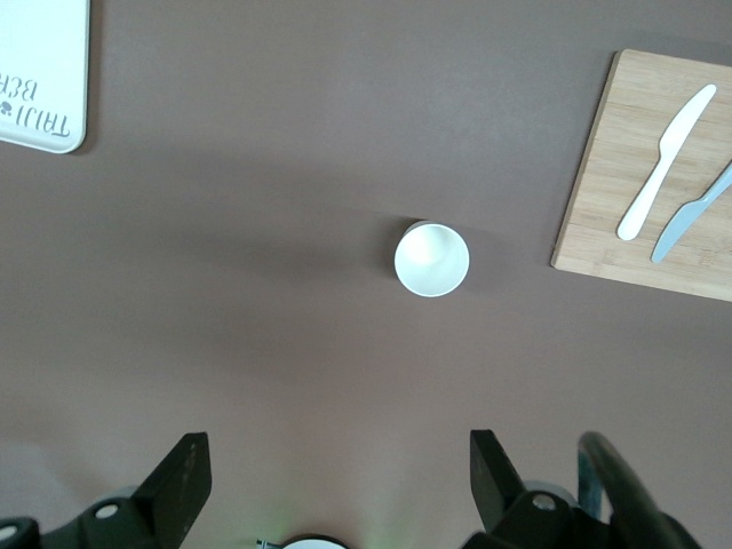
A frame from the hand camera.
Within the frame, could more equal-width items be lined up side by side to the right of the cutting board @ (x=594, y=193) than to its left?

no

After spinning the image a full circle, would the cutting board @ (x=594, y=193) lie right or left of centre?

right

